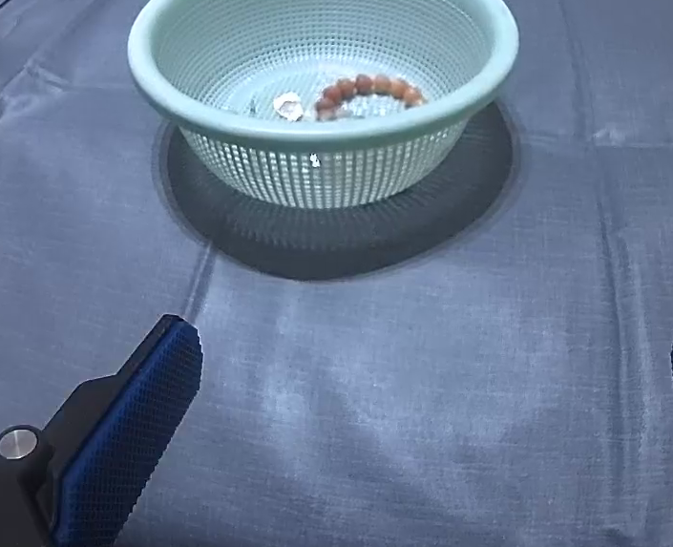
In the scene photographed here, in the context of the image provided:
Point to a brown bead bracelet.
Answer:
[371,95]

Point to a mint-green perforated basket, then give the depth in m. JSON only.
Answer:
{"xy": [164, 84], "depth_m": 0.250}

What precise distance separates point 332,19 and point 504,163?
15.4 centimetres

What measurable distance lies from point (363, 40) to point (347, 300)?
7.46 inches

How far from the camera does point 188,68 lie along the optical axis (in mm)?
329

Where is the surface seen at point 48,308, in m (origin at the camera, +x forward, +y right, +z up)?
(0.281, -0.150, -0.024)

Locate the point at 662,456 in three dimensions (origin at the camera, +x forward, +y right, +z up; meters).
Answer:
(0.219, 0.135, -0.086)

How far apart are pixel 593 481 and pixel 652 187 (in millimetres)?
173

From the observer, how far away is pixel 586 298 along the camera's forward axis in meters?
0.26

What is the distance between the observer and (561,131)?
33.3 centimetres

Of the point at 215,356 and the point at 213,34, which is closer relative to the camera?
the point at 215,356

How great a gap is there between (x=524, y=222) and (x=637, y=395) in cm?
10.7

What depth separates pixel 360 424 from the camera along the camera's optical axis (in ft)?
0.80

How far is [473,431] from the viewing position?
0.24 m

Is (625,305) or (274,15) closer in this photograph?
(625,305)

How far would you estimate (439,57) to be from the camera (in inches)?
13.28

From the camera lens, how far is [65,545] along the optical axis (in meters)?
0.07

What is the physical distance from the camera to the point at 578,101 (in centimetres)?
34.8

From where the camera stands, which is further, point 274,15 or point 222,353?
point 274,15
